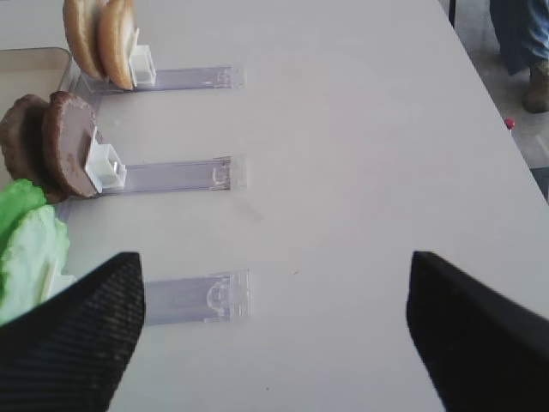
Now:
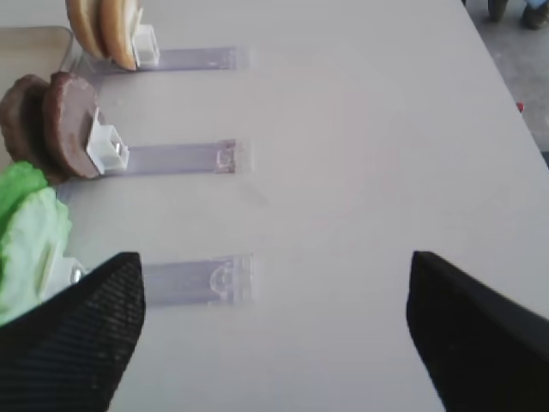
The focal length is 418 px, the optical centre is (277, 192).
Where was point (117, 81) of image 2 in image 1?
[115, 100]
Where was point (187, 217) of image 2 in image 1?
[184, 234]
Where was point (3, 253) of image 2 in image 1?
[4, 269]
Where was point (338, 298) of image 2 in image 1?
[334, 312]
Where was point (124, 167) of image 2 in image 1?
[122, 186]
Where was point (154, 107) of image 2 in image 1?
[151, 126]
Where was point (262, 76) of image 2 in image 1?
[257, 96]
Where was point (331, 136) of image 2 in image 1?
[325, 153]
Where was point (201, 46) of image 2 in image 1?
[197, 67]
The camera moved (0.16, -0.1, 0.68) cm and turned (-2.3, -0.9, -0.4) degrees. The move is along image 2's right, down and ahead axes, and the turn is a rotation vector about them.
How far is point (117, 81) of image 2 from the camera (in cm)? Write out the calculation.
In image 1: (115, 100)
Lens distortion: small
With the camera's turn undone = (115, 100) rotated by (2.3, 0.9, 0.4) degrees = (122, 82)
Parallax in x = 122 - 117 = 5 px, too small to triangulate
Depth by eye ≈ 46.3 cm
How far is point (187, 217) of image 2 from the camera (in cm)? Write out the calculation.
In image 1: (184, 234)
Lens distortion: small
With the camera's turn undone = (184, 234) rotated by (2.3, 0.9, 0.4) degrees = (191, 216)
Parallax in x = 191 - 187 = 4 px, too small to triangulate
Depth by eye ≈ 36.3 cm
